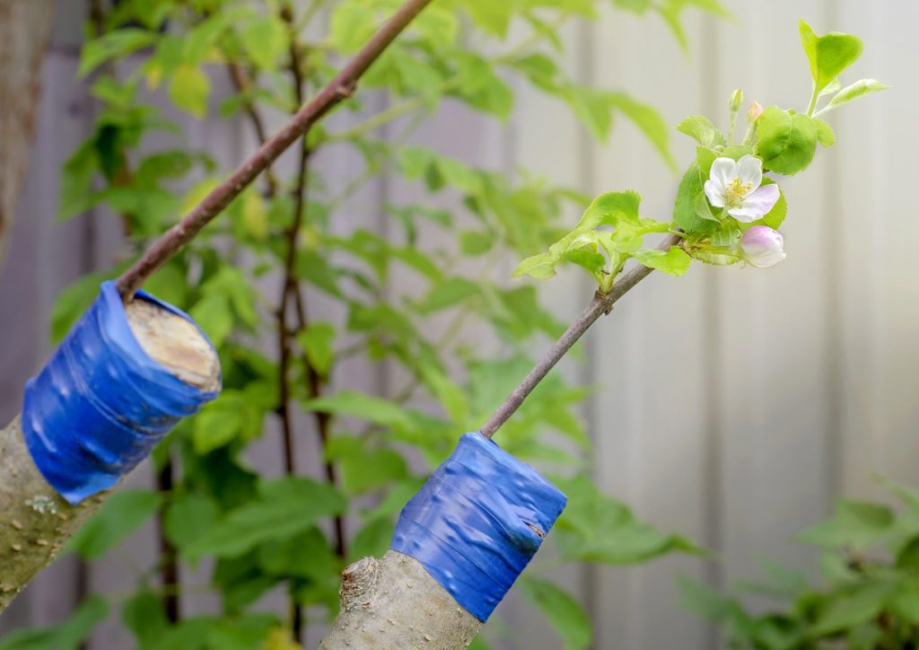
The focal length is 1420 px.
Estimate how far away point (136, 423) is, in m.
0.827
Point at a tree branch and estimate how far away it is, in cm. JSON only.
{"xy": [568, 341], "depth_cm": 72.6}
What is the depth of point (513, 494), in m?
0.756
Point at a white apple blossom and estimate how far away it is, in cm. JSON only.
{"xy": [740, 188], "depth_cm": 71.7}
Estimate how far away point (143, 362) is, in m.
0.821
